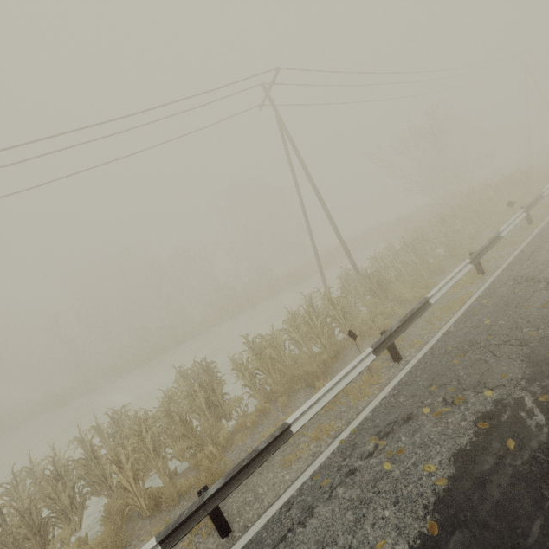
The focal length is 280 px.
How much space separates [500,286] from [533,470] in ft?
19.4

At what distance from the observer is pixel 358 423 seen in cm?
530

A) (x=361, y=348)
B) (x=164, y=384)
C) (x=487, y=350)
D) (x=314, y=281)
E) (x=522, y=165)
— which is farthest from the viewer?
(x=522, y=165)

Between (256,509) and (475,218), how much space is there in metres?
17.4

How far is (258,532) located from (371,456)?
2.05 meters

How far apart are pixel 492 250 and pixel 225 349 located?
51.6 feet

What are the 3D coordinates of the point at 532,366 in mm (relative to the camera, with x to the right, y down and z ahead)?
(4171, 1497, 4472)

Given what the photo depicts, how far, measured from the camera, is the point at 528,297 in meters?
6.40

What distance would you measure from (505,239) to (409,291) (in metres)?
5.35

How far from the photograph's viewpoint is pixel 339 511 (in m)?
3.81

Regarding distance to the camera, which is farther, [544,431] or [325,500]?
[325,500]

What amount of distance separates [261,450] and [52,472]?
20.9 ft

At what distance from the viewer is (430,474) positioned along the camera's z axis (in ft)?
12.0

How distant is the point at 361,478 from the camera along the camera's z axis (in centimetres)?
412

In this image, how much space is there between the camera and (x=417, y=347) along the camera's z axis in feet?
23.0

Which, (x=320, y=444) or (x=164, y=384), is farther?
(x=164, y=384)

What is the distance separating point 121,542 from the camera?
17.4 feet

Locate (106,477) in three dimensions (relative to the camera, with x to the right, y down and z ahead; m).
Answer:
(-4.60, 5.58, 7.60)

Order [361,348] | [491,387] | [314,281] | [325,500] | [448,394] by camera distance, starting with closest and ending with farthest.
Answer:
1. [325,500]
2. [491,387]
3. [448,394]
4. [361,348]
5. [314,281]

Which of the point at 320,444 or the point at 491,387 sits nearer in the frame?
the point at 491,387

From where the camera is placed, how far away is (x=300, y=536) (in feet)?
12.3

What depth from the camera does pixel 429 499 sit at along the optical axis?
11.0ft
